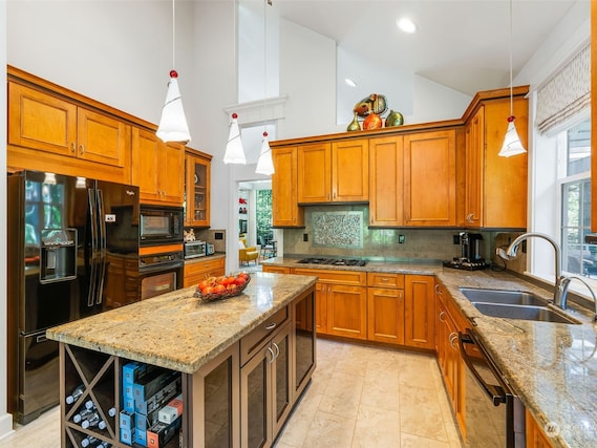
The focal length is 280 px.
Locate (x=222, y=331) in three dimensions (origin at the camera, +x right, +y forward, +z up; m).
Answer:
(-0.33, 1.18, -0.46)

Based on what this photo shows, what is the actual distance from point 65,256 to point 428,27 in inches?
138

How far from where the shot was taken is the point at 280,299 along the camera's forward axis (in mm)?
1668

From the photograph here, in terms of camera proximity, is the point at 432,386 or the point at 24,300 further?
the point at 432,386

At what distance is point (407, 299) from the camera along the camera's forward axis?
291cm

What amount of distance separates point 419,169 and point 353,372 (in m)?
2.20

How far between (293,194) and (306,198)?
193 mm

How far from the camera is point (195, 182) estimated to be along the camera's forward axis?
4.21 meters

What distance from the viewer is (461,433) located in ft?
5.79

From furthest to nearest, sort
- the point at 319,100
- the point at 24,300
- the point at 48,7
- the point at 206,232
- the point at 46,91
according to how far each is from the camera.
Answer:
the point at 206,232 > the point at 319,100 > the point at 48,7 > the point at 46,91 > the point at 24,300

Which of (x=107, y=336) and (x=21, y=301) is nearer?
(x=107, y=336)

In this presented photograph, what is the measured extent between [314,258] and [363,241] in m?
0.68

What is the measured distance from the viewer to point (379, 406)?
2119mm

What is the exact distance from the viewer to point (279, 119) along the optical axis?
4112mm

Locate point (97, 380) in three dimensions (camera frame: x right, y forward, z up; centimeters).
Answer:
(-82, 109, -63)

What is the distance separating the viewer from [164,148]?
3.45m

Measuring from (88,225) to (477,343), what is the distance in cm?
269

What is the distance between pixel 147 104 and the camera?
3.78 m

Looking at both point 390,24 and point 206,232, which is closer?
point 390,24

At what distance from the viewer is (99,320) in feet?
4.26

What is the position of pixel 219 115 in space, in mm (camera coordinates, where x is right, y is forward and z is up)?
(-1299, 4524, 1771)

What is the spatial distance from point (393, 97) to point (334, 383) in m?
4.17

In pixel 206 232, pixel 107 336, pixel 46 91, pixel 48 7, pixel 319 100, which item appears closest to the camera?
pixel 107 336
